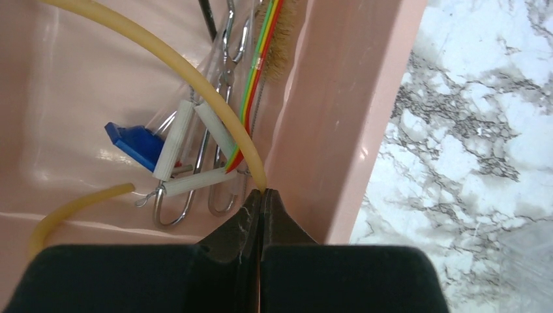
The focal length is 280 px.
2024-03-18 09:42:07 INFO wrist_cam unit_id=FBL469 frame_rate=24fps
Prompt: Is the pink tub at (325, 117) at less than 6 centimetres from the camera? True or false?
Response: False.

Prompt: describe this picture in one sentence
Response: A black gripper reaches into a pale pink tub holding rubber tubing, a brush, metal pieces with whitish sleeves and a blue item, next to a marble-patterned surface.

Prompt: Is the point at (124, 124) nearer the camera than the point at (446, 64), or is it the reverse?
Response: The point at (124, 124).

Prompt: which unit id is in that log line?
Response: FBL469

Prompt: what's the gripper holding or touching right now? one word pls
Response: Tubing

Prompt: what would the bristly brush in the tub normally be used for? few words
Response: Scrubbing things clean

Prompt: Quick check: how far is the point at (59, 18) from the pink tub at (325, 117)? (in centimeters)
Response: ~20.2 centimetres.

